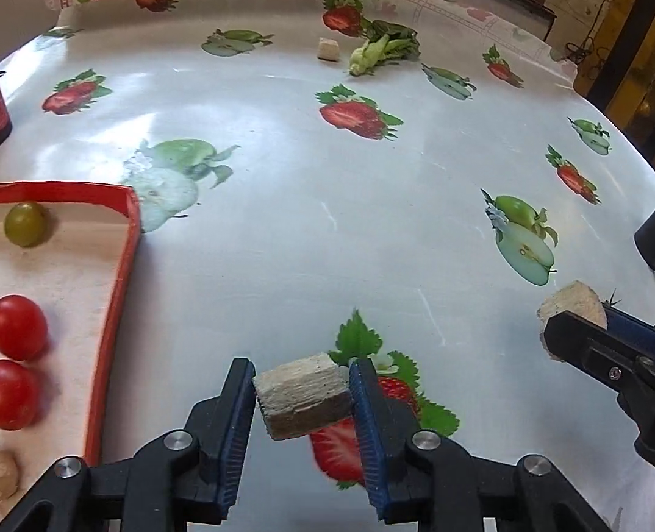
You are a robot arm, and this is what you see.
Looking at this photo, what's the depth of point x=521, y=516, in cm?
about 5.8cm
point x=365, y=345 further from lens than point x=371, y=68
no
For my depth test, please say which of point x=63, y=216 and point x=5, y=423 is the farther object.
point x=63, y=216
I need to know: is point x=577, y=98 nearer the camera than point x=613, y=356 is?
no
